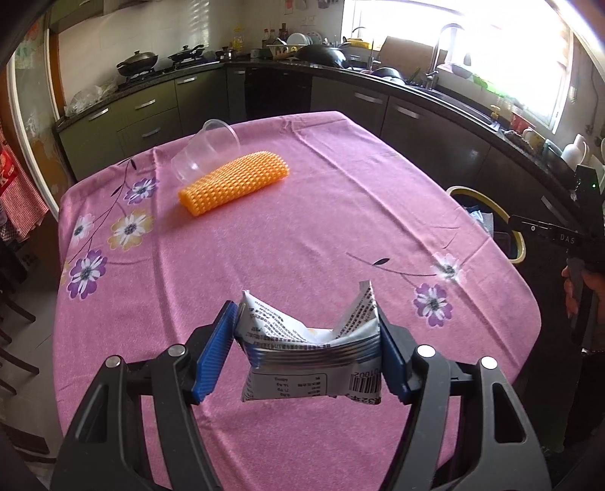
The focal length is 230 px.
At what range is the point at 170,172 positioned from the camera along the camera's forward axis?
12.57 inches

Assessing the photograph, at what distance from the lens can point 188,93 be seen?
3.974 feet

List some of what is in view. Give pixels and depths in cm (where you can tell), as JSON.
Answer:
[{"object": "pink tablecloth", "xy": [303, 226], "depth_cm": 25.4}, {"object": "orange mesh foam sleeve", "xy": [235, 181]}, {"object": "clear plastic cup", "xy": [204, 149]}, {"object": "crumpled silver-white snack wrapper", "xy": [309, 351], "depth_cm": 7.8}]

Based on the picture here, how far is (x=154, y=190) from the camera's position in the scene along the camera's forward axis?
0.291 metres

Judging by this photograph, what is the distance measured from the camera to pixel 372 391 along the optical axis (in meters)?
0.078

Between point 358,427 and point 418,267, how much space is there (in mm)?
170

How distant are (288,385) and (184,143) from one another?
0.411 metres

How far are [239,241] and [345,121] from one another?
1.266 ft

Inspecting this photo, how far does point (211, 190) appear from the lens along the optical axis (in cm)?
24.8

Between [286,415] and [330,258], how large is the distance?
0.491ft

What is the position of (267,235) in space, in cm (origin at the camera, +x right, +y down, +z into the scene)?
(-3.4, -1.3, 24.3)

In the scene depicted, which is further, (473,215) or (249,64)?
(249,64)

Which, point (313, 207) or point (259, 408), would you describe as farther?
point (313, 207)

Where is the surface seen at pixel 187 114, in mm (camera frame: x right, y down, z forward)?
(-802, -944, 1315)

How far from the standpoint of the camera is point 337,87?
31.95 inches

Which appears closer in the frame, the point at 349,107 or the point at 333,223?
the point at 333,223

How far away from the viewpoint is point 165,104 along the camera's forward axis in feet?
3.779

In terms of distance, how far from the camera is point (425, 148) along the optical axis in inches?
27.12
